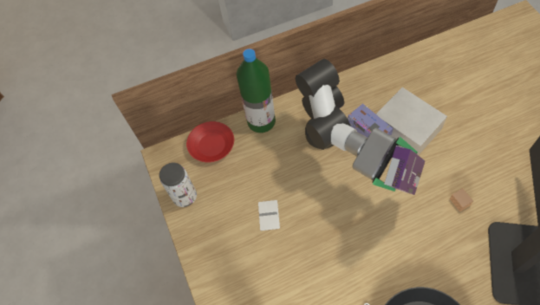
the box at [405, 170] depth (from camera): 1.05 meters
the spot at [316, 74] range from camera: 1.23 meters
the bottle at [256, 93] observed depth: 1.31 meters
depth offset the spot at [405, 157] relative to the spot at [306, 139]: -0.41 meters
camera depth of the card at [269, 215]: 1.35 meters
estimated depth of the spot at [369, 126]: 1.37 meters
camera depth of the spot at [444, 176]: 1.36 meters
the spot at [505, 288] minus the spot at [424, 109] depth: -0.21 meters
